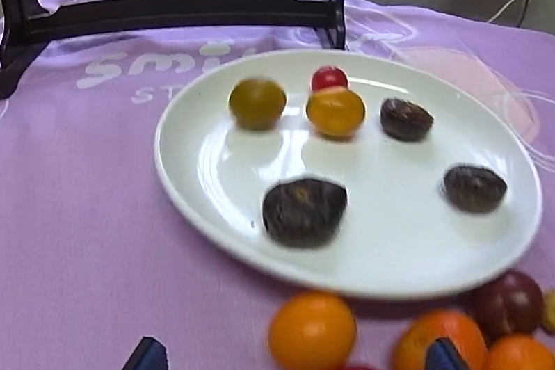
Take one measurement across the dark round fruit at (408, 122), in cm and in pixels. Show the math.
Physical size ≈ 3.9 cm
Endpoints: (380, 111), (428, 130)
Apparent size = √((428 − 380)² + (130 − 111)²) = 52 px
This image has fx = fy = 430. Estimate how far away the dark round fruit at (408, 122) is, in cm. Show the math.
Distance from the camera = focal length × physical size ÷ apparent size = 430 × 3.9 ÷ 52 = 32.2 cm
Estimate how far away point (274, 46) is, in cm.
40.9
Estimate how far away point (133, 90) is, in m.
0.335
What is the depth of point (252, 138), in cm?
30.0
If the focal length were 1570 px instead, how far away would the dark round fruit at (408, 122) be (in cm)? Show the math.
Distance from the camera = focal length × physical size ÷ apparent size = 1570 × 3.9 ÷ 52 = 117.8 cm
